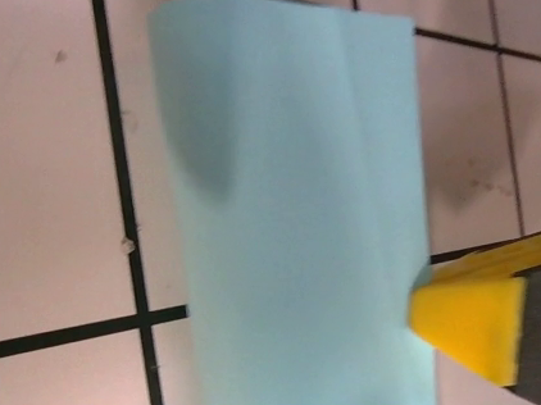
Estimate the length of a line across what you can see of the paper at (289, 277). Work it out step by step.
Actual size ≈ 7.8 cm
Edges: (189, 284), (424, 268)
Apparent size = √((424 − 189)² + (284 − 268)²) = 236 px
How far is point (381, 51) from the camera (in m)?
0.166
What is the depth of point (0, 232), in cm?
12.1
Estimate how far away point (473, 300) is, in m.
0.152
